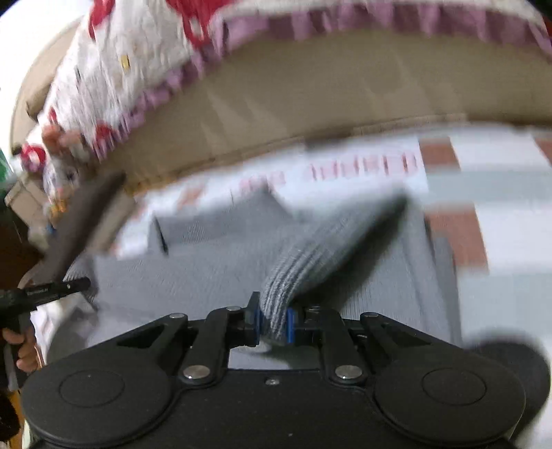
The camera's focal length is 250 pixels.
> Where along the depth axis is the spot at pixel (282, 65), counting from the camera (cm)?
33.2 cm
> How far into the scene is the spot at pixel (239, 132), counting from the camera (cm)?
46.1 cm
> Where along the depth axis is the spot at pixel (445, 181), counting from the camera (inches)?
8.6 in
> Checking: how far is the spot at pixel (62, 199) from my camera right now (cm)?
70.6 cm
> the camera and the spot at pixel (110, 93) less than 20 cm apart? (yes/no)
No
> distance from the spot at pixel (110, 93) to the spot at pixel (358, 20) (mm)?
566 mm
